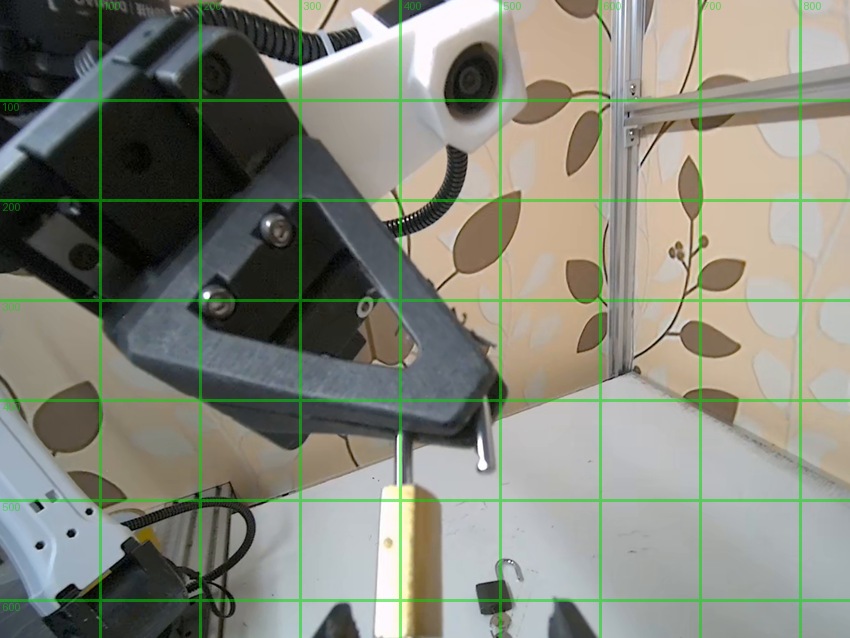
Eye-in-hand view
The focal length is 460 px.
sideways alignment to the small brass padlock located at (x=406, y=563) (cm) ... left by 0.8
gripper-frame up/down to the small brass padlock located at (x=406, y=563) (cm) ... up by 2.2
